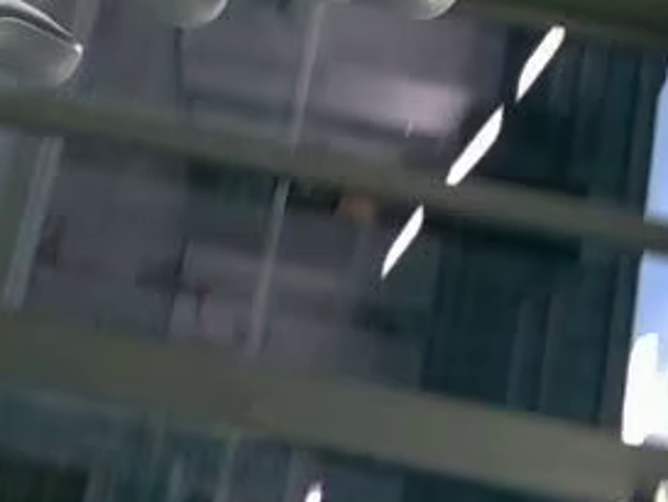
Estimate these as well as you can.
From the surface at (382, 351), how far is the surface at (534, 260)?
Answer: I'd say 398 mm.
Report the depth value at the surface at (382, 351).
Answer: Looks like 2341 mm.
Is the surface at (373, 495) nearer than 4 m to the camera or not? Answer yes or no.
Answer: yes
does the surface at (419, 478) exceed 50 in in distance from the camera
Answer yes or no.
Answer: yes
